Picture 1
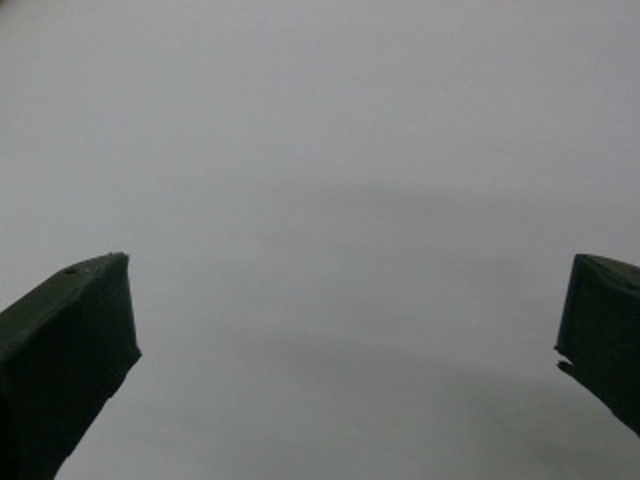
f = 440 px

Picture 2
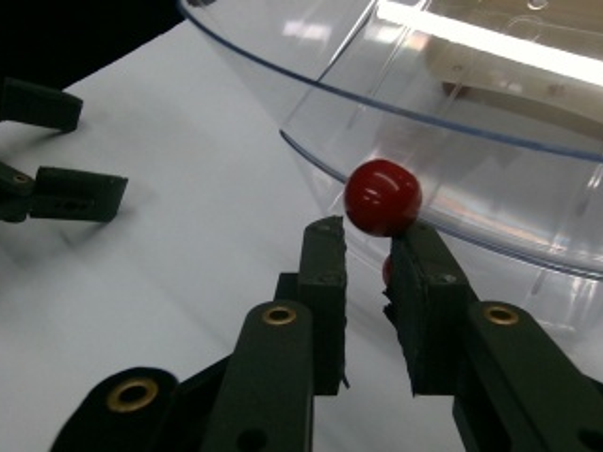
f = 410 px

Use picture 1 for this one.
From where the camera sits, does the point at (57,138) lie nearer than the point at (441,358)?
nope
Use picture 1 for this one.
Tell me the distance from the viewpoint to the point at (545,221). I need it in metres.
0.143 m
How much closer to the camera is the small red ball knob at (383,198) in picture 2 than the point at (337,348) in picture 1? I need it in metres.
0.042 m
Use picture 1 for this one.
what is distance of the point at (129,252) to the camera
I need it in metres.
0.163 m
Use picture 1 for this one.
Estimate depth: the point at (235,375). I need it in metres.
0.131 m
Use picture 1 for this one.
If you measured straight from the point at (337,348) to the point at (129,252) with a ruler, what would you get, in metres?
0.089 m
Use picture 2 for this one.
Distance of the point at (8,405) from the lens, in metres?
0.168 m
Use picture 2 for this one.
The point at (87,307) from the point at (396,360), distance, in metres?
0.137 m
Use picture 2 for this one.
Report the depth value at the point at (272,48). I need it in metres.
0.305 m
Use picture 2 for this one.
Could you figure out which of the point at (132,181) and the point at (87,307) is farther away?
the point at (132,181)
